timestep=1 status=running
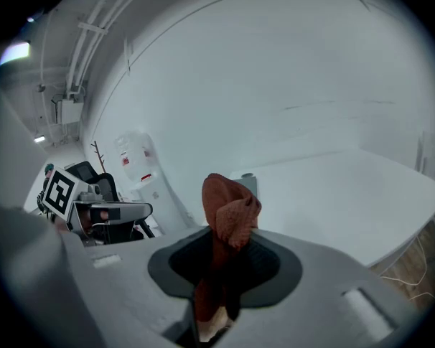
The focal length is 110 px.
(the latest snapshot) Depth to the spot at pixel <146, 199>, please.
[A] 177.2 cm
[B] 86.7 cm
[B] 86.7 cm
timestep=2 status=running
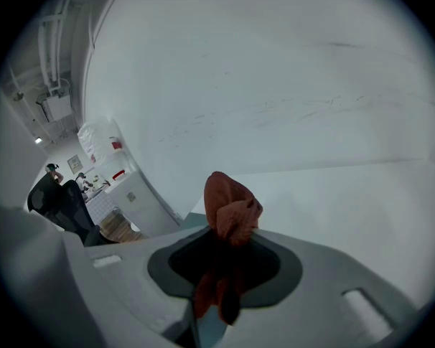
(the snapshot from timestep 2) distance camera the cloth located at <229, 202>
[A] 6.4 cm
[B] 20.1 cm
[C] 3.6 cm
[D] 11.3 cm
[D] 11.3 cm
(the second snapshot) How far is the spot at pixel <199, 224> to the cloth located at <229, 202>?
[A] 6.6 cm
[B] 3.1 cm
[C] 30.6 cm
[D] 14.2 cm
[D] 14.2 cm
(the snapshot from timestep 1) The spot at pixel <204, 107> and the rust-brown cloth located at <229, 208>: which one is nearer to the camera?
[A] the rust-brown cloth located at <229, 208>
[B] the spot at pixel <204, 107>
[A] the rust-brown cloth located at <229, 208>
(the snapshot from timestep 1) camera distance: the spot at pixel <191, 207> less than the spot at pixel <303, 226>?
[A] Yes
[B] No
[B] No
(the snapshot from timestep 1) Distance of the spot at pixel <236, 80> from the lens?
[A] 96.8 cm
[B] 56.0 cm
[B] 56.0 cm
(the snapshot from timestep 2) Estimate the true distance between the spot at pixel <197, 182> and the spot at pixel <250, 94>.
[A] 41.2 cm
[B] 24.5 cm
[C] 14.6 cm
[A] 41.2 cm
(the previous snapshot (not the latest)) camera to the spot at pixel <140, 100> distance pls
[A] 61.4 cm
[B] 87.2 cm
[B] 87.2 cm
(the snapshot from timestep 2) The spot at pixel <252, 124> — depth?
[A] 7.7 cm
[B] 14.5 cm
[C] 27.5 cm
[C] 27.5 cm
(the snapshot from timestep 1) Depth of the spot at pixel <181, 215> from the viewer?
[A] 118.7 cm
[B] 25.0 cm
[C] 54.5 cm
[A] 118.7 cm
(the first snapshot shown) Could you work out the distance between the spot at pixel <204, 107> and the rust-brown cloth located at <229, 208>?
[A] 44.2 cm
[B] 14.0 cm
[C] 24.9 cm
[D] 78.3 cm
[D] 78.3 cm
